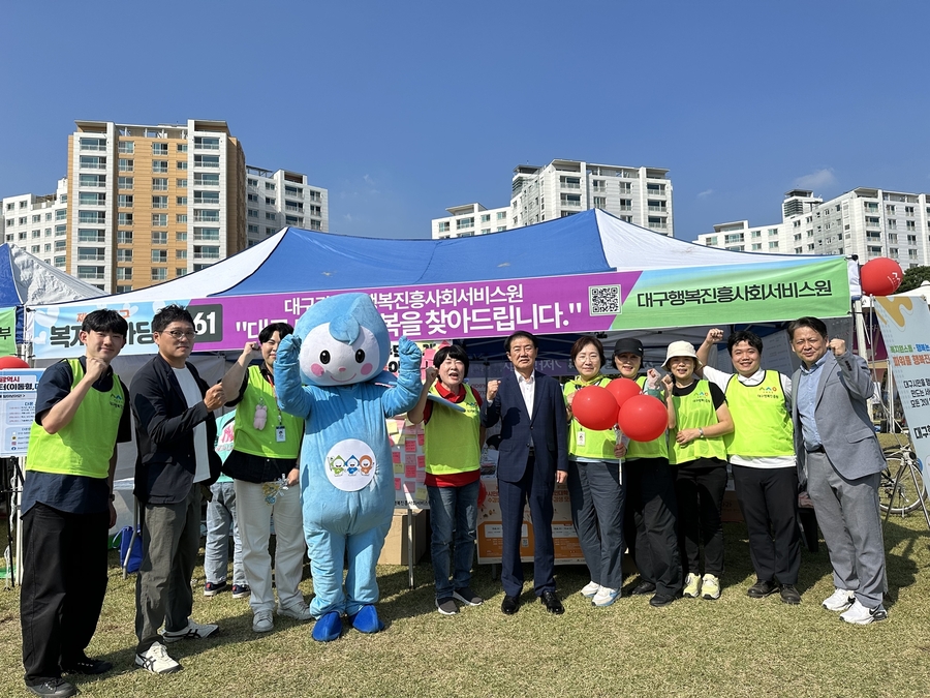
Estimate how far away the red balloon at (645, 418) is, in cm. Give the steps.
Endpoints: (617, 418), (668, 418)
True size: about 28.0 cm
Apparent size = 668 - 617 = 51 px
Focal length: about 590 px
Distance = focal length * true size / apparent size = 590 * 28.0 / 51 = 323.9 cm
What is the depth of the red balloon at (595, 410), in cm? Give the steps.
Endpoints: (571, 407), (619, 407)
True size: about 27.5 cm
Apparent size = 619 - 571 = 48 px
Distance = focal length * true size / apparent size = 590 * 27.5 / 48 = 338.0 cm
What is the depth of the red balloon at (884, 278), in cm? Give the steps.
Endpoints: (860, 275), (903, 275)
True size: about 30.4 cm
Apparent size = 903 - 860 = 43 px
Distance = focal length * true size / apparent size = 590 * 30.4 / 43 = 417.1 cm
